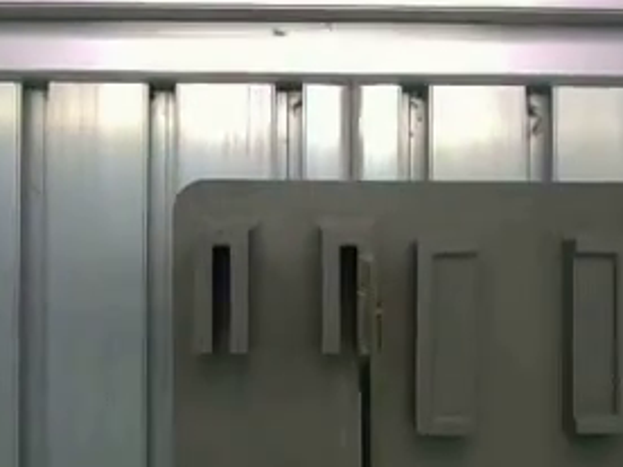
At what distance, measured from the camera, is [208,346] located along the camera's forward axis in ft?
0.822

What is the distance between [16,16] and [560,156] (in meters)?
0.177

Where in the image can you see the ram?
(369, 375)

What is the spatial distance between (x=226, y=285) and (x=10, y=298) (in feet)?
0.241

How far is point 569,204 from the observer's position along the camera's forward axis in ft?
0.903

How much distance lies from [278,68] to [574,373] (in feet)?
0.425

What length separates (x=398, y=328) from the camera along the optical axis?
27.3 centimetres

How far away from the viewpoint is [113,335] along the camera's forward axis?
280mm

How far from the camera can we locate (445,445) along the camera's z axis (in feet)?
0.903

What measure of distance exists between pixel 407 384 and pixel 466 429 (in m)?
0.022

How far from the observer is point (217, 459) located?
0.902 feet

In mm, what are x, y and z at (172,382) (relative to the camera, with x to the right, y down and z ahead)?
(-42, 45, 275)

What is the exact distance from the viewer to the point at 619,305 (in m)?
0.265

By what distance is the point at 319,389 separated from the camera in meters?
0.274

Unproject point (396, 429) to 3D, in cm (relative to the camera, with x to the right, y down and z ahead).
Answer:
(2.6, 6.0, 27.5)
